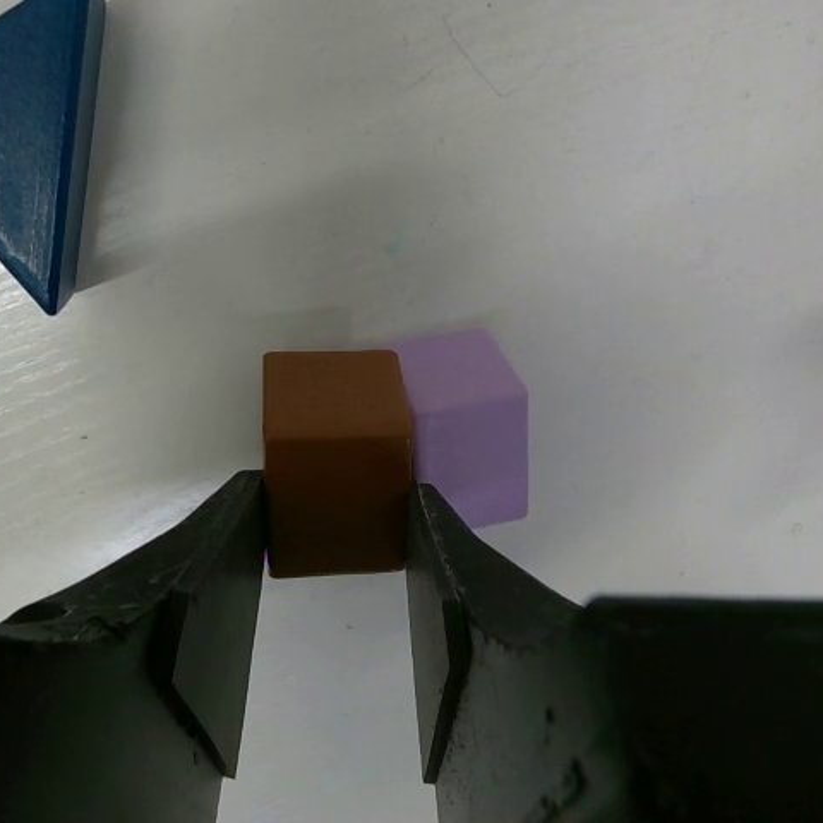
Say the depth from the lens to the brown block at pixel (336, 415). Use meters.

roughly 0.14 m

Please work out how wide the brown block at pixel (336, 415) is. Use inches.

roughly 1 in

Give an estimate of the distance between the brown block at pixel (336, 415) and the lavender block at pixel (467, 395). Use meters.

roughly 0.03 m

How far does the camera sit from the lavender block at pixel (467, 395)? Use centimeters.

roughly 15 cm

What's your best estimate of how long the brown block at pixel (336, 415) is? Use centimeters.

roughly 5 cm

